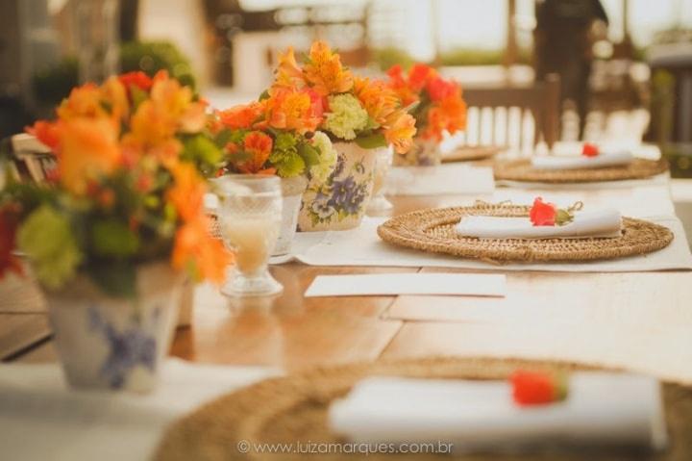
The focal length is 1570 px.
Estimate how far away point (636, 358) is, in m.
1.31
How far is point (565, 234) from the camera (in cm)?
183.4
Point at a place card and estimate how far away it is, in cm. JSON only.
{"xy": [408, 285], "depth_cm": 160.3}
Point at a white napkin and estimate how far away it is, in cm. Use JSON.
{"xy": [499, 413], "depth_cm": 108.1}
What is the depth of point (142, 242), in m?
1.15
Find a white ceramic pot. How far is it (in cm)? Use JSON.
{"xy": [115, 330], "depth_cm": 117.5}
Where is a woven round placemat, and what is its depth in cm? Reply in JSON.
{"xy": [516, 250], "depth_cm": 173.4}
